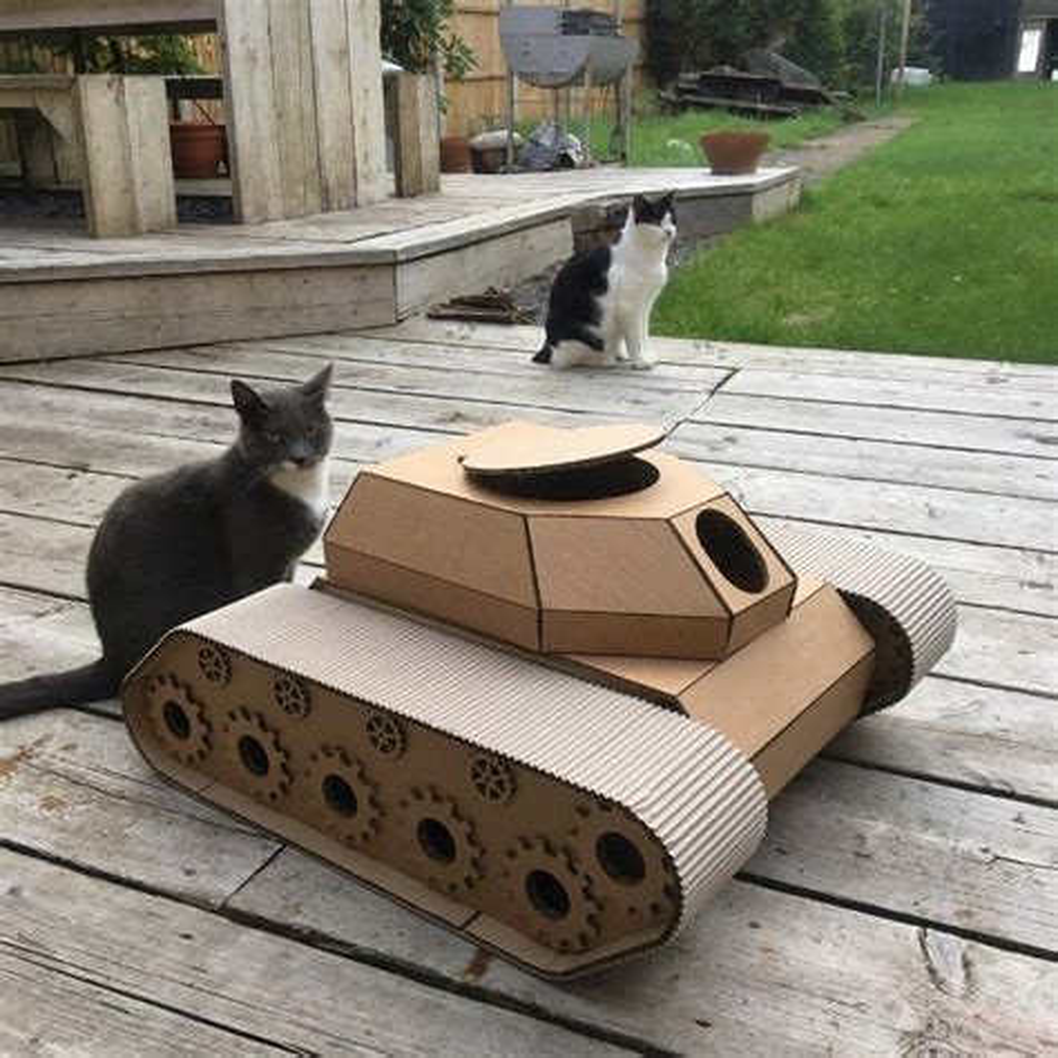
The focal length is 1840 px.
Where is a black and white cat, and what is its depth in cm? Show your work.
Pixel: (612, 293)
Edge pixels: (565, 367), (672, 193)
Apparent size = √((672 - 565)² + (367 - 193)²) = 204 px
Actual size ≈ 35.5 cm
Distance = focal length × actual size / apparent size = 1840 × 35.5 / 204 = 320.2 cm
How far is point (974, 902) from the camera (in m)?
1.915
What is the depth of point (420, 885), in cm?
190.1
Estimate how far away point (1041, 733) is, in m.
2.098
